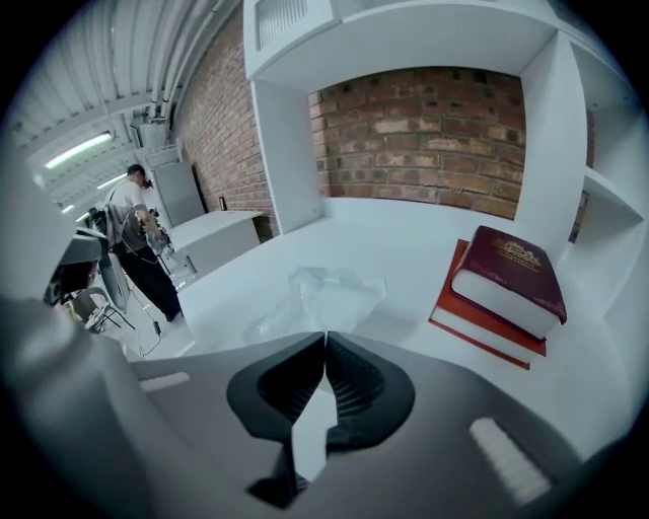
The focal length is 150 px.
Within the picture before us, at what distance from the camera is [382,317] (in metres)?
0.202

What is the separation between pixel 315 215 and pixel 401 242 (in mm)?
380

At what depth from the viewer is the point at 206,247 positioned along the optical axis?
738mm

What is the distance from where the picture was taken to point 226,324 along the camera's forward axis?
208 mm

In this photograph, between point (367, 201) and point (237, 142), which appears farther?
point (237, 142)

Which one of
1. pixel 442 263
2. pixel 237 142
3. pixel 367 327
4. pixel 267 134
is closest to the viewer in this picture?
pixel 367 327

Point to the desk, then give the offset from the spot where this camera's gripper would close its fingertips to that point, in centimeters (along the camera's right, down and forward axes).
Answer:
(407, 228), offset (26.0, -14.9, 35.9)

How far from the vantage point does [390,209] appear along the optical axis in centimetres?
48.6

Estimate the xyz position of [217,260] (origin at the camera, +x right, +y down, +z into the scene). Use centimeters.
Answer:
(-69.2, 1.5, 80.9)

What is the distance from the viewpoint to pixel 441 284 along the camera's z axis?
0.238 meters

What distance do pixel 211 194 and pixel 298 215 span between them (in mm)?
1732

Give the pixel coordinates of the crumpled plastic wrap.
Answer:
(331,289)

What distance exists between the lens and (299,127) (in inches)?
17.24

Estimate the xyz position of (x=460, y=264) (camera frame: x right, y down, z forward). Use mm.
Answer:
(175, 9, 167)

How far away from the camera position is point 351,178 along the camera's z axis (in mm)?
584

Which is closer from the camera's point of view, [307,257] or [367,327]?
[367,327]

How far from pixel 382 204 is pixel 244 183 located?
41.22 inches

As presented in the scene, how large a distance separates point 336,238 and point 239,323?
1.070ft

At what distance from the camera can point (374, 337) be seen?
7.05 inches
